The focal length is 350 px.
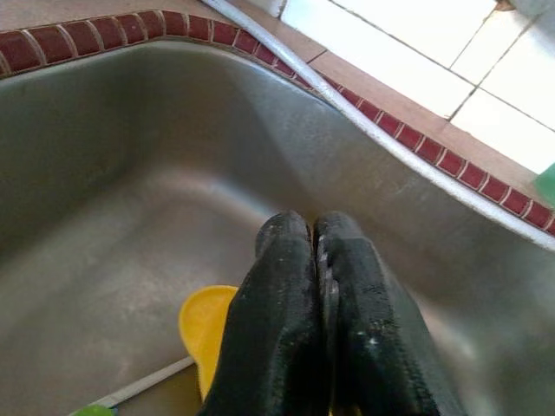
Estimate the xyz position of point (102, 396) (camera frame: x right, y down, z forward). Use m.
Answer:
(-0.113, 0.127, 0.222)

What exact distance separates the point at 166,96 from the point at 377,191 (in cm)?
18.8

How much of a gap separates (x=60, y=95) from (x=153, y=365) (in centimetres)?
18.9

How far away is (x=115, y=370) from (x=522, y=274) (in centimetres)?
31.5

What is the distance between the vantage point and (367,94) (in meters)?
0.31

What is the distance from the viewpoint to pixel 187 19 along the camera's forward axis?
0.27 meters

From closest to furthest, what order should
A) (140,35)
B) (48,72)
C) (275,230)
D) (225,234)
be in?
(275,230) → (48,72) → (140,35) → (225,234)

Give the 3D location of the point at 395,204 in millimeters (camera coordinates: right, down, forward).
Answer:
(100, 2, 287)

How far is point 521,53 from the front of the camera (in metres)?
0.28

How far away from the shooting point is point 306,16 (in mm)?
325

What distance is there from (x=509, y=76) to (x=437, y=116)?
63 mm

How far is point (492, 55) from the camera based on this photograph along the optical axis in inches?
11.41

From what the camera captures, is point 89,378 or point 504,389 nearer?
point 89,378

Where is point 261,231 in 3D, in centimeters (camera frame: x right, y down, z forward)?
(-0.4, 0.7, 8.5)

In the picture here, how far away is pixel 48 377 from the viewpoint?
0.719ft

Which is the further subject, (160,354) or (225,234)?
(225,234)

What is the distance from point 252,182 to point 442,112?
0.636ft

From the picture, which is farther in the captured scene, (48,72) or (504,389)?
(504,389)

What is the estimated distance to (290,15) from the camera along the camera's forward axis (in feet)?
1.08

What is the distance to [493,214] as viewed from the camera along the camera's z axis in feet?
0.85

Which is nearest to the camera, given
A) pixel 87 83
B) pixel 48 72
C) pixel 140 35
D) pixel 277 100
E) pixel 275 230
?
pixel 275 230

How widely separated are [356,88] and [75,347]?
0.992 ft

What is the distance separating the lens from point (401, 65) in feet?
1.05
